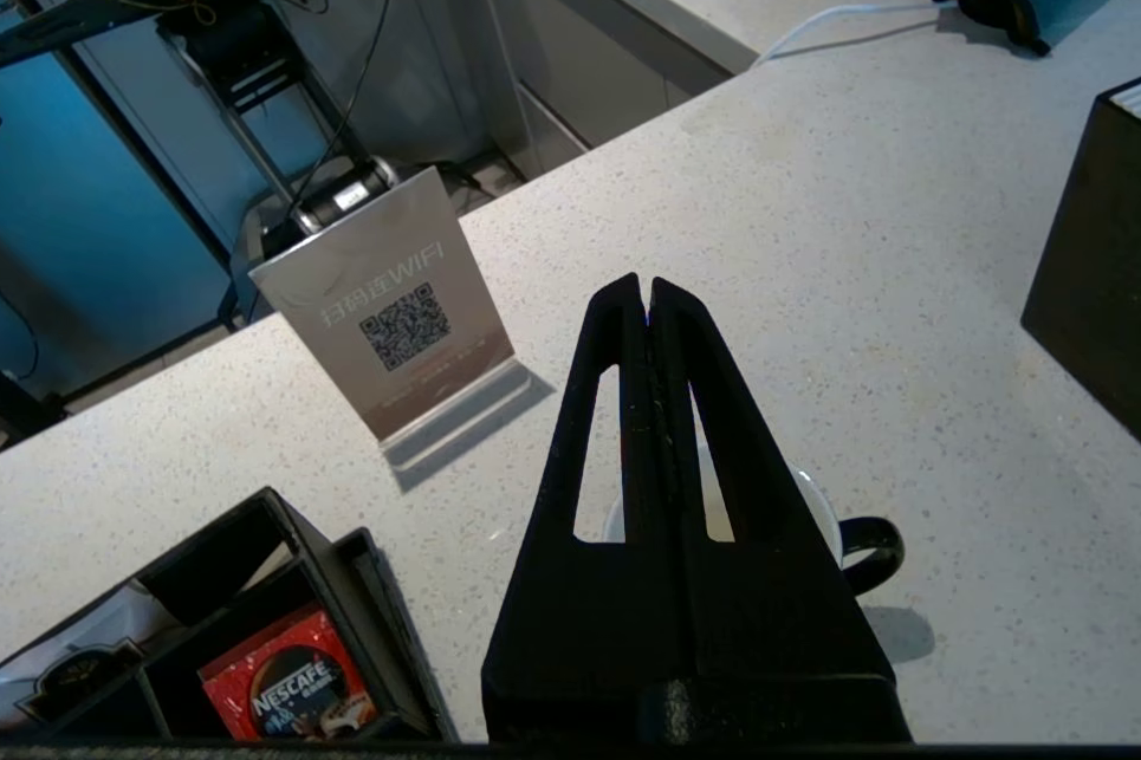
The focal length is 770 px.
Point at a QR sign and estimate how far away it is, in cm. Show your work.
Location: (389, 318)
Opposite edges: (372, 349), (440, 306)
Apparent span = √((440 - 372)² + (349 - 306)²) = 80 px
Real span ≈ 4.4 cm
Distance from the camera = focal length × real span / apparent span = 770 × 4.4 / 80 = 42.4 cm
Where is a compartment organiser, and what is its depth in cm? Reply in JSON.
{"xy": [212, 619], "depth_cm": 33.1}
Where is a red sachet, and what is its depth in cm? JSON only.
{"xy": [287, 690], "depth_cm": 34.1}
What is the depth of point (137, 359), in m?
1.729
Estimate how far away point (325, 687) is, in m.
0.341
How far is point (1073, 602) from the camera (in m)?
0.346
